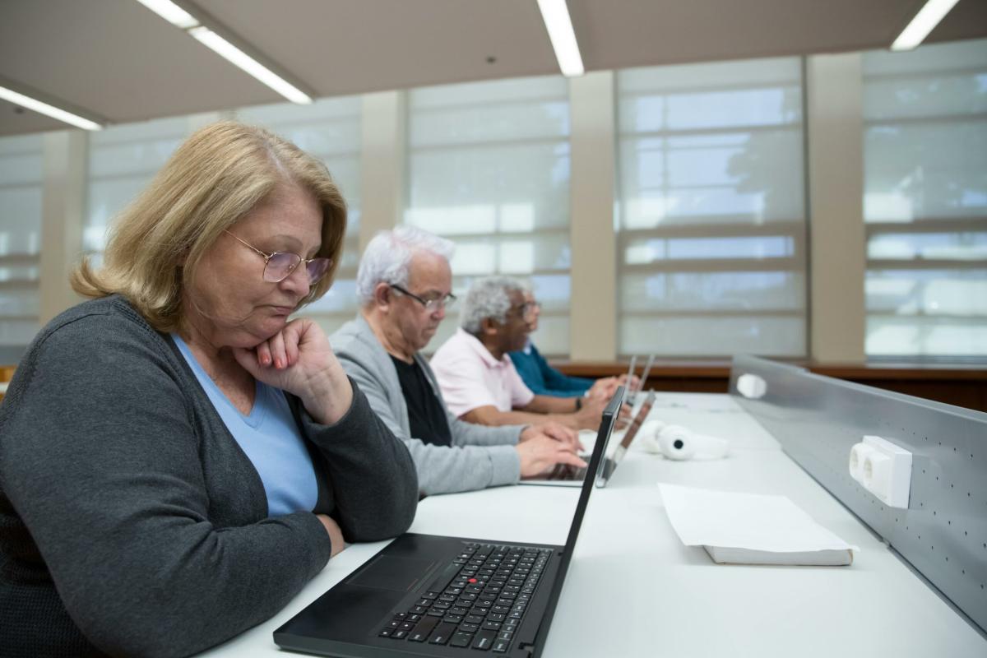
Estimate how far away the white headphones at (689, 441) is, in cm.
187.3
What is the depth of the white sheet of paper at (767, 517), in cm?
116.9
